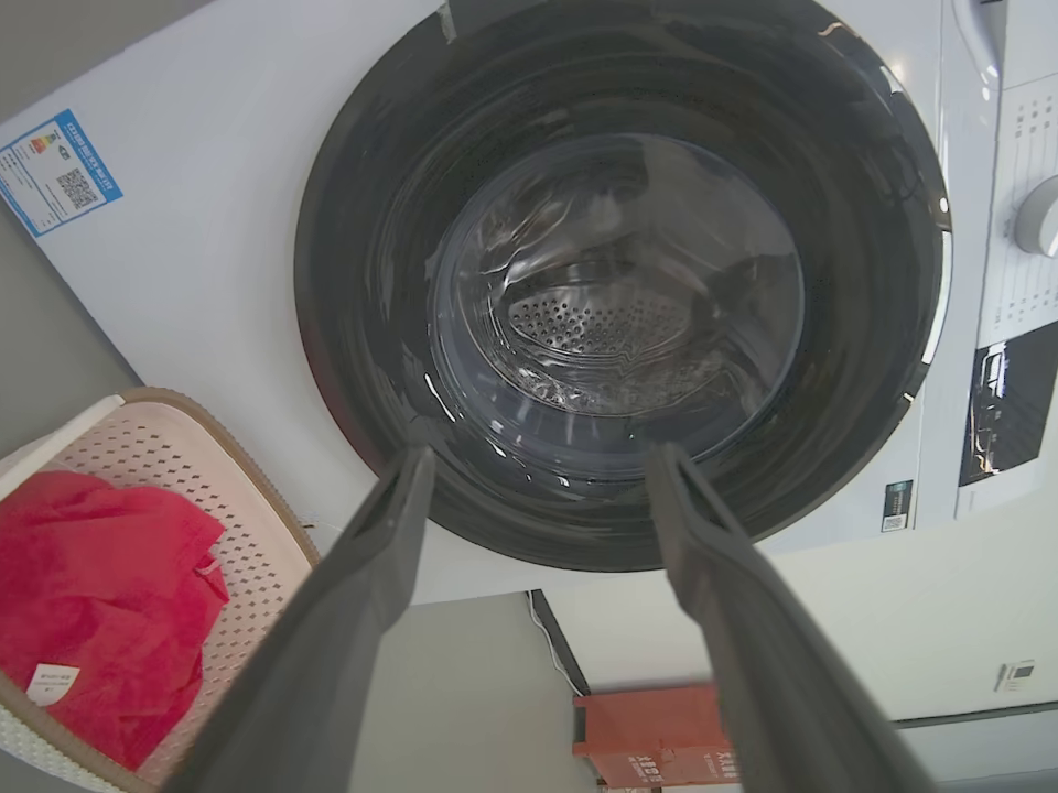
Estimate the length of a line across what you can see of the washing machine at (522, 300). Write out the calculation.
True size ≈ 75.0 cm
Edges: (81, 300), (982, 300)
Apparent size = 982 - 81 = 901 px
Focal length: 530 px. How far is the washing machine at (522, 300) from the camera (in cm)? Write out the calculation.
Depth = focal length · true size / apparent size = 530 · 75.0 / 901 = 44.1 cm
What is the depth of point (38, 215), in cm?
42.0
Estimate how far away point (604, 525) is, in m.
0.504
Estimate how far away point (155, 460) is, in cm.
45.0
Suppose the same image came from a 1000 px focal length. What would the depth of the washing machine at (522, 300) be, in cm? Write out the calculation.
Depth = focal length · true size / apparent size = 1000 · 75.0 / 901 = 83.2 cm
